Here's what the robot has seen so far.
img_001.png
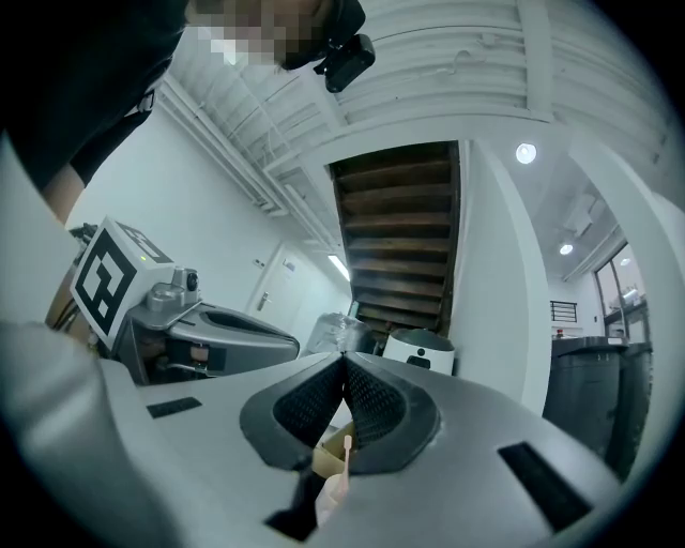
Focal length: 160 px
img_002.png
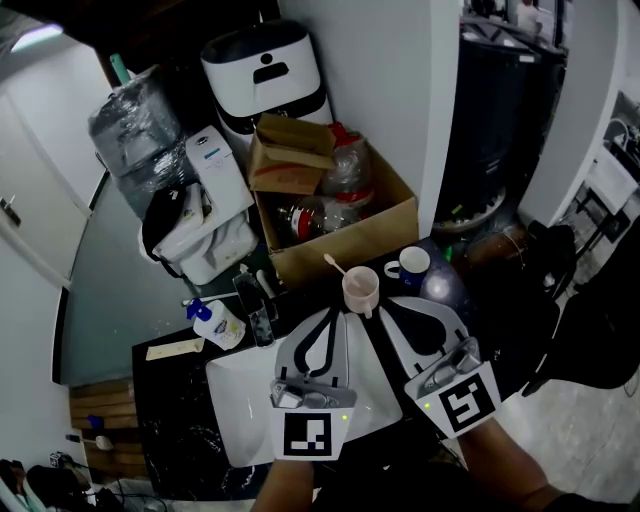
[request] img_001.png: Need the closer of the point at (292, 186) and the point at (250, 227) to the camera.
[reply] the point at (292, 186)
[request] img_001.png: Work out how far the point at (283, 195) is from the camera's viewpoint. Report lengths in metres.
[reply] 1.90 m
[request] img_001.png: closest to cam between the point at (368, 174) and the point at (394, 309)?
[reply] the point at (368, 174)
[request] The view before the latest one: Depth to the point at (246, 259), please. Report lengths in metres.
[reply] 2.13 m
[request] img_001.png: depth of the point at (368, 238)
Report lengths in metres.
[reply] 1.85 m
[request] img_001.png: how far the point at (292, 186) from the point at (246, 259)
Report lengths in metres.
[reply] 1.21 m
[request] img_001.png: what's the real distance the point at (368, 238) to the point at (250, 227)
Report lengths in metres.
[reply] 1.69 m
